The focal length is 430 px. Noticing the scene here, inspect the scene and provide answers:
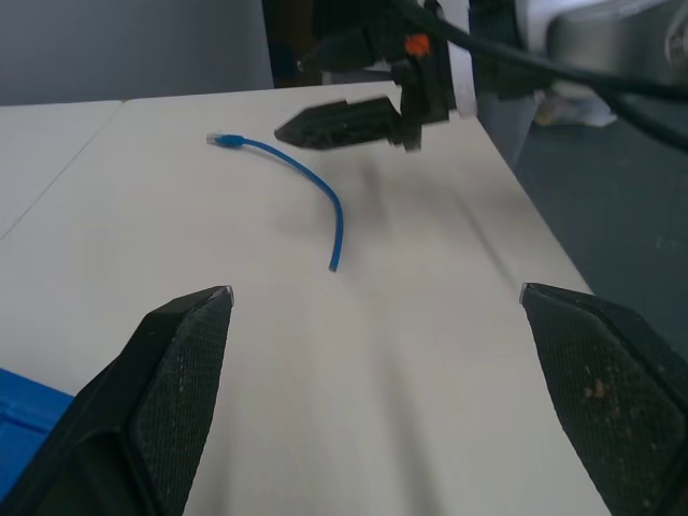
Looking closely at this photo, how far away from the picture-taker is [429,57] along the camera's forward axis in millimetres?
215

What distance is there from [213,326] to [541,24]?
20.8 centimetres

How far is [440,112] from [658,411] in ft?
0.65

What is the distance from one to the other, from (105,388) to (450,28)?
7.19 inches

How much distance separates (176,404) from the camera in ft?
0.23

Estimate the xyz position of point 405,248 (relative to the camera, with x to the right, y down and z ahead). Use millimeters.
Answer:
(45, -8, 308)

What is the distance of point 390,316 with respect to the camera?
0.26 m

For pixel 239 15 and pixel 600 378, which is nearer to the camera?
pixel 600 378

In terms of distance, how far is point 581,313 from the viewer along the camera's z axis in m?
0.08

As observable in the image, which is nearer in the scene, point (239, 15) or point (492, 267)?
point (492, 267)

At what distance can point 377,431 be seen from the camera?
21.0 cm

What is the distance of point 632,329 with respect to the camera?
0.07 metres

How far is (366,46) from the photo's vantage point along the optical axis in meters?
0.22

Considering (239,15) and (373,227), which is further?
(239,15)

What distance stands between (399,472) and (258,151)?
13.08 inches

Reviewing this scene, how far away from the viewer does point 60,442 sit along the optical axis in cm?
5.5

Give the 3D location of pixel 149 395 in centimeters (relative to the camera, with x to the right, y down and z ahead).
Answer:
(-2.8, 2.0, 6.2)

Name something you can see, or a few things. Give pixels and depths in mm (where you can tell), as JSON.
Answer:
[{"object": "short curved cord", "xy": [311, 175]}, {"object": "small light plug", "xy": [220, 139], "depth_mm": 437}]
